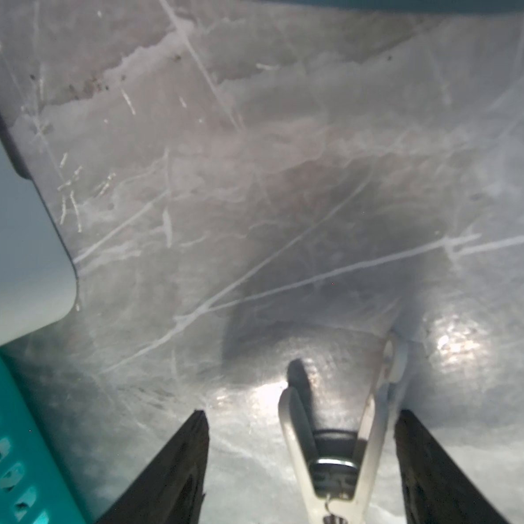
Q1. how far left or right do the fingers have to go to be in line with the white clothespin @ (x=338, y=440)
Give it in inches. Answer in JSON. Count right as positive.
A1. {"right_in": 0.5}

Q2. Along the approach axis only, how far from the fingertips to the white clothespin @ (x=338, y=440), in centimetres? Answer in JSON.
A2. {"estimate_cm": 0.5}

